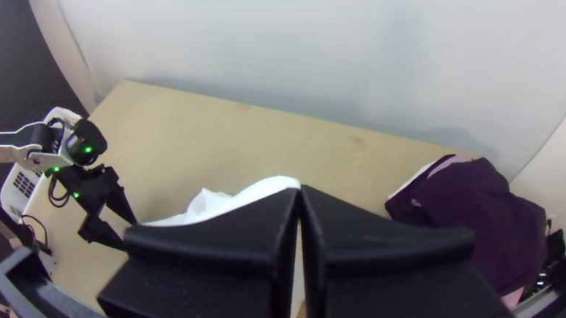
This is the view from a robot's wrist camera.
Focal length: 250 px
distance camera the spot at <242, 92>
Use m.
I'd estimate 0.695 metres.

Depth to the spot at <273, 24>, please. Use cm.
Roughly 49.0 centimetres from the viewpoint.

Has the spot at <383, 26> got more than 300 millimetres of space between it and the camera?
yes

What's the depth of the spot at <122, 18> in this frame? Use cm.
Depth: 60.4 centimetres.

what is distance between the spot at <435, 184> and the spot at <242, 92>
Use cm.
That's roughly 55.2 centimetres.

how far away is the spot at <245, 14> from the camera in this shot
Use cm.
Approximately 49.0 centimetres.

